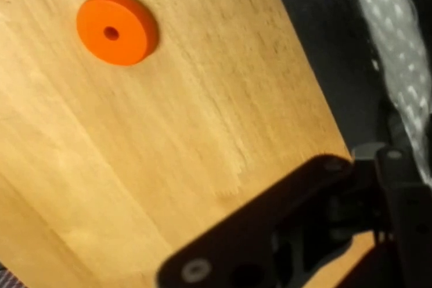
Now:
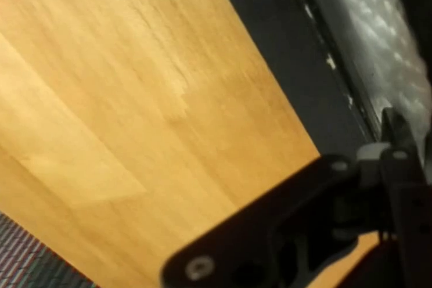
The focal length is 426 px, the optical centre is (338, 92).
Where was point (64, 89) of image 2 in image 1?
[123, 166]
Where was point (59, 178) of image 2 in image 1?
[95, 251]
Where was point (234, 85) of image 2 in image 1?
[290, 165]
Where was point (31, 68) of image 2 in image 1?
[96, 146]
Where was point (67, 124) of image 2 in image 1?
[117, 199]
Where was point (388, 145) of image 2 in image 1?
on the gripper
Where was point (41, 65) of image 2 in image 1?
[106, 145]
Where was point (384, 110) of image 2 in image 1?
moved
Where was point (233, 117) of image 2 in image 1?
hidden
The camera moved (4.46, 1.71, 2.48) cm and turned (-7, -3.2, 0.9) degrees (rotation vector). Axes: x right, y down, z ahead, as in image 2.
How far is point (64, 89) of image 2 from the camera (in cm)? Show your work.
In image 1: (123, 166)
Lens distortion: small
Without the rotation = (123, 166) rotated by (7, 3.2, -0.9) degrees = (156, 115)
Disparity in x = 156 - 64 = 92 px
Pixels from centre = 156 - 338 = -182 px
Depth = (focal length · move right - pixels from centre · move ahead) / disparity = (426 · 4.46 - (-182) · 2.48) / 92 = (1899.96 - (-451.36)) / 92 = 2351.32 / 92 = 25.6 cm
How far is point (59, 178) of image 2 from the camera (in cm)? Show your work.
In image 1: (95, 251)
Lens distortion: small
Without the rotation = (95, 251) rotated by (7, 3.2, -0.9) degrees = (136, 194)
Disparity in x = 136 - 59 = 77 px
Pixels from centre = 136 - 338 = -202 px
Depth = (focal length · move right - pixels from centre · move ahead) / disparity = (426 · 4.46 - (-202) · 2.48) / 77 = (1899.96 - (-500.96)) / 77 = 2400.92 / 77 = 31.2 cm
